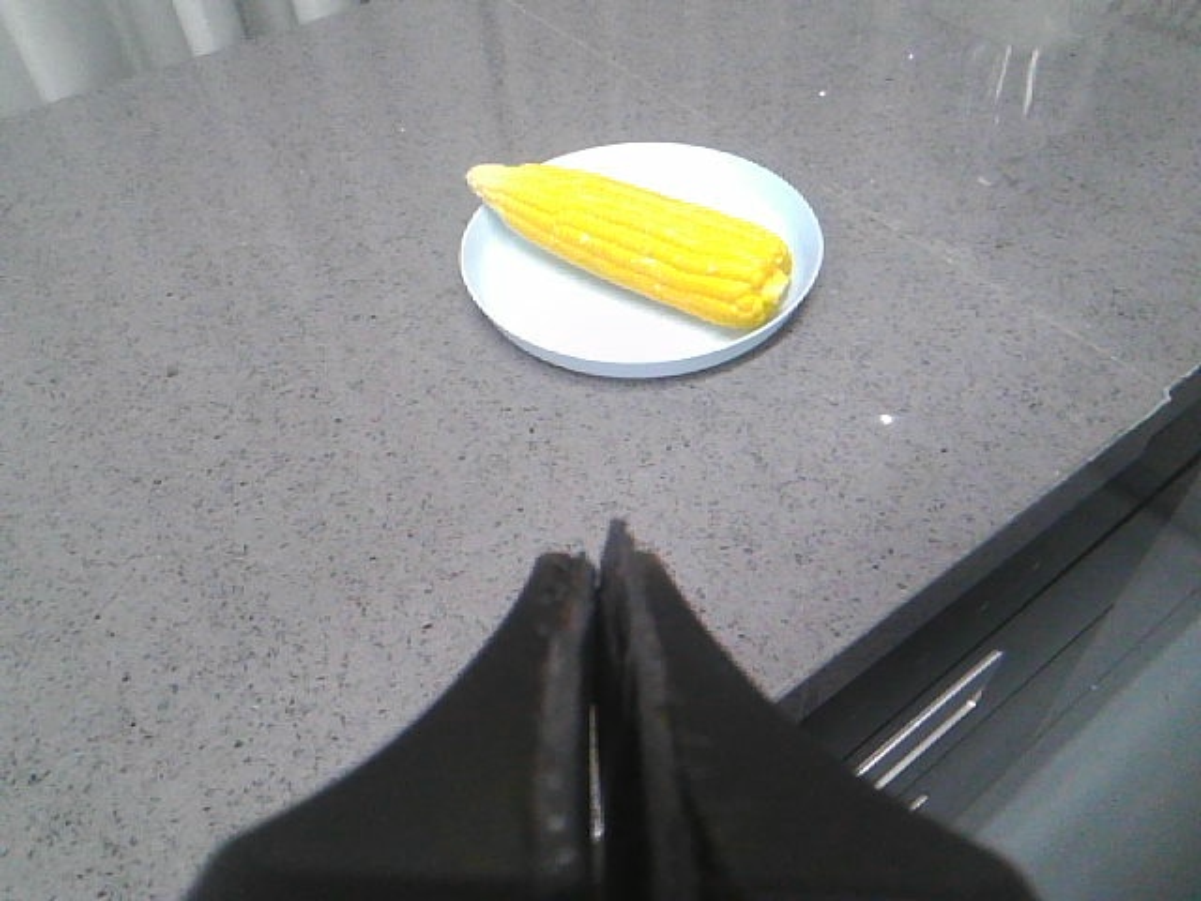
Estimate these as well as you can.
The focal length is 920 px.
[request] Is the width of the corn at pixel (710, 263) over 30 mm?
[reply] Yes
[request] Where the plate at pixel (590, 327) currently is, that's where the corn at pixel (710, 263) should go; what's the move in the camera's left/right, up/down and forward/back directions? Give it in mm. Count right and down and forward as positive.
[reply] (-55, 26, 30)
